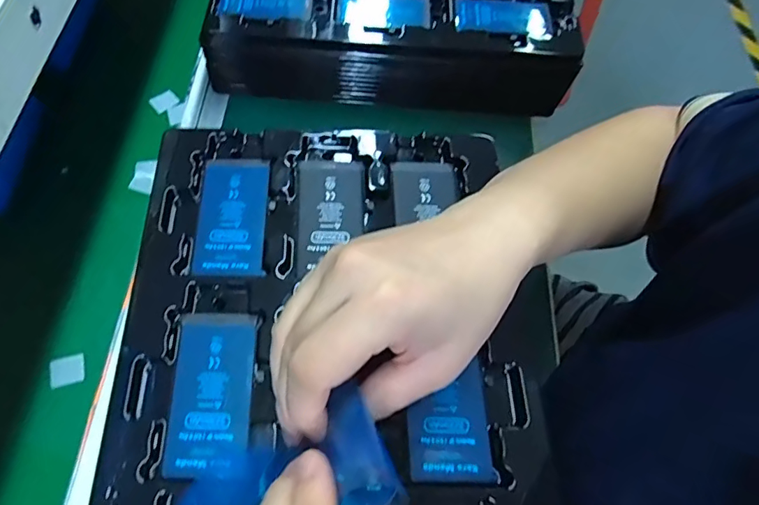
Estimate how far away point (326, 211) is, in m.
0.310
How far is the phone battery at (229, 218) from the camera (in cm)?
31.1
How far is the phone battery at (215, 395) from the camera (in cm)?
26.3
